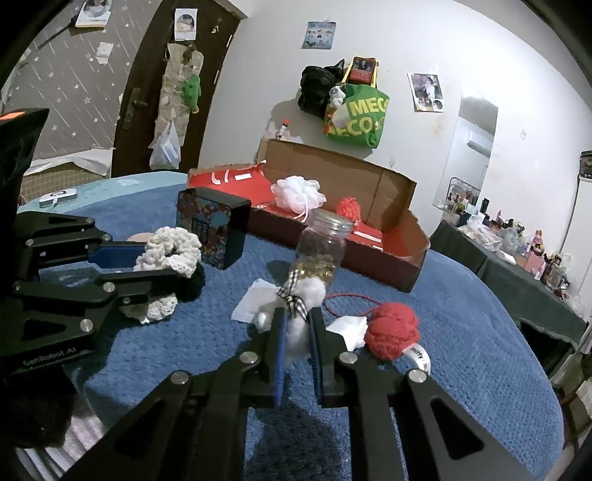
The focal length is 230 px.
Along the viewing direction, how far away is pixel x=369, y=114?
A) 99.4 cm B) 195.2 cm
A) 99.4 cm
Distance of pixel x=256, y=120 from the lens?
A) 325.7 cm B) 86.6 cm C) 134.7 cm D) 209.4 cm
C) 134.7 cm
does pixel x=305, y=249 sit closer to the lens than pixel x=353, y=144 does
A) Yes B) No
A) Yes
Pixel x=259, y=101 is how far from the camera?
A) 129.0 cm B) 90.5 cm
A) 129.0 cm
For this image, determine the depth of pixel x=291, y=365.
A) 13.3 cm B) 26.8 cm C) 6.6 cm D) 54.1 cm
A) 13.3 cm
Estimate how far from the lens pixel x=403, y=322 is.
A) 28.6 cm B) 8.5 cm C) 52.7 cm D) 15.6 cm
D) 15.6 cm
